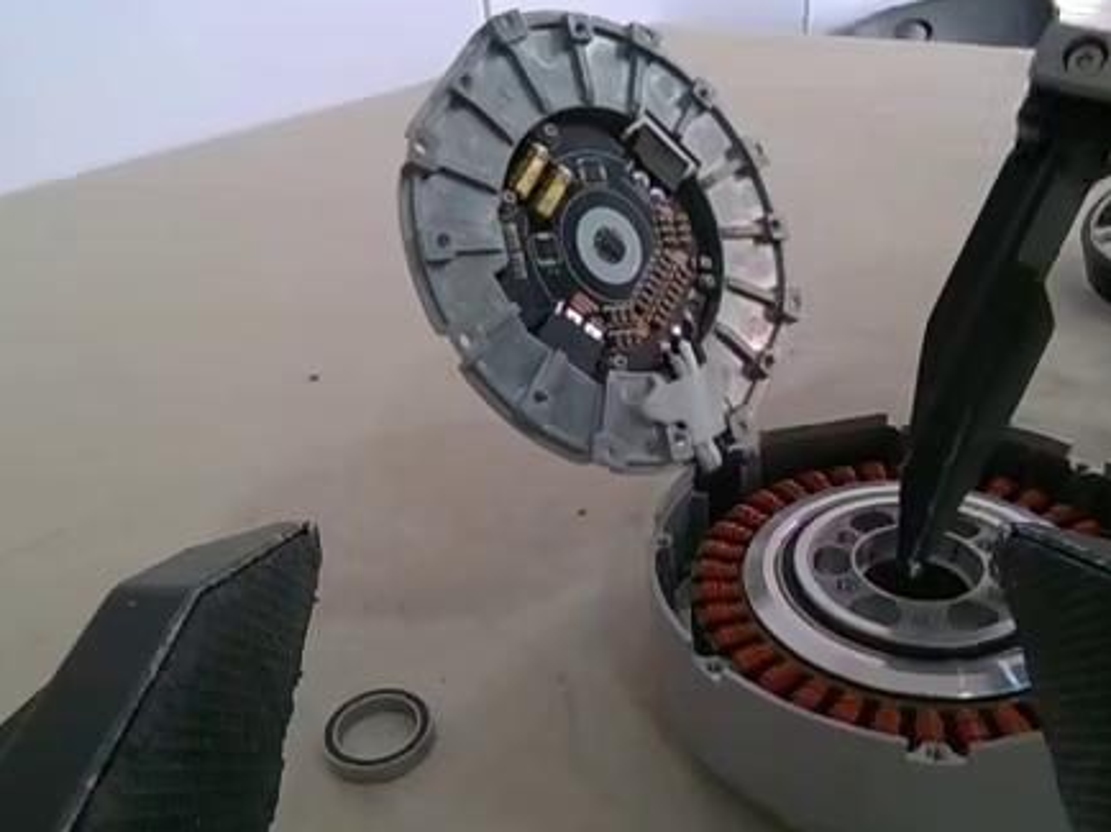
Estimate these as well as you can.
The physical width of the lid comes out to 80 millimetres.
